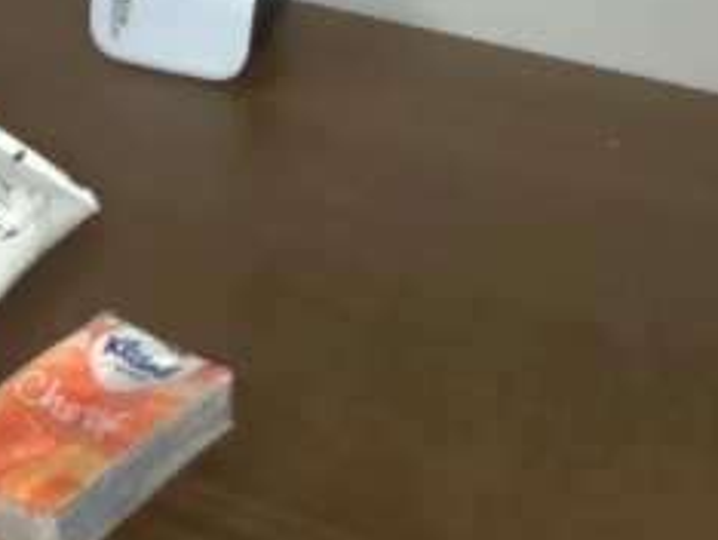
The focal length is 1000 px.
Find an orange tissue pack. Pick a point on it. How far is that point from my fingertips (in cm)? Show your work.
Where the fingertips would meet: at (387, 500), depth ≈ 9.5 cm
Orange tissue pack: at (81, 434), depth ≈ 28.3 cm
Forward = object depth - fingertip depth = 28.3 - 9.5 = 18.8 cm
Right of the fingertips ≈ -8.8 cm
Down from the fingertips ≈ 5.0 cm
Distance = sqrt(forward^2 + right^2 + down^2) = sqrt(18.8^2 + (-8.8)^2 + 5.0^2) = 21.4 cm
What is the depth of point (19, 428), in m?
0.283
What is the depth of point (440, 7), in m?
0.632
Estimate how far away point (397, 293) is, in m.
0.402
